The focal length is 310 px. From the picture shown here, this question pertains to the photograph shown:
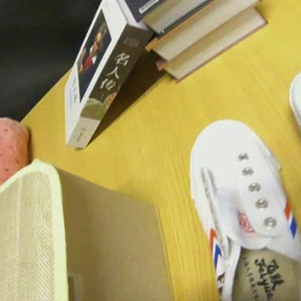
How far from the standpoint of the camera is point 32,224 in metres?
0.235

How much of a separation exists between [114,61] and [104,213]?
0.791 ft

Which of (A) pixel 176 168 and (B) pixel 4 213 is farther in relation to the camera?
(A) pixel 176 168

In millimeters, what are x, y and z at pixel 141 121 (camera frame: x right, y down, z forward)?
(-12, -50, 480)

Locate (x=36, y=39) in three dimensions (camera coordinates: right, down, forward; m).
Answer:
(-0.284, -0.354, 0.762)

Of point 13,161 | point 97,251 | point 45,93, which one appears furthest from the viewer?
point 45,93

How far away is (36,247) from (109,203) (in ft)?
0.320

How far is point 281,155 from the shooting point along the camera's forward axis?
30.1 centimetres

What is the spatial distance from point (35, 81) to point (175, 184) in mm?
653

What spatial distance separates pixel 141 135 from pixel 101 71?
0.122 meters

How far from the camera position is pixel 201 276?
29.6 cm

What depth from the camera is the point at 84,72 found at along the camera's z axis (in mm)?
504

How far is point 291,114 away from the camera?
0.312m

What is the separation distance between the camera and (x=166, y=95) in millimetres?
467

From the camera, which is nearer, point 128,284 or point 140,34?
point 128,284

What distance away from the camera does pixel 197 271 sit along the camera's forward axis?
0.302 meters

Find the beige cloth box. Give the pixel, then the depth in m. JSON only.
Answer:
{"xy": [55, 294], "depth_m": 0.184}

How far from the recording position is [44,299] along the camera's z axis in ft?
0.608
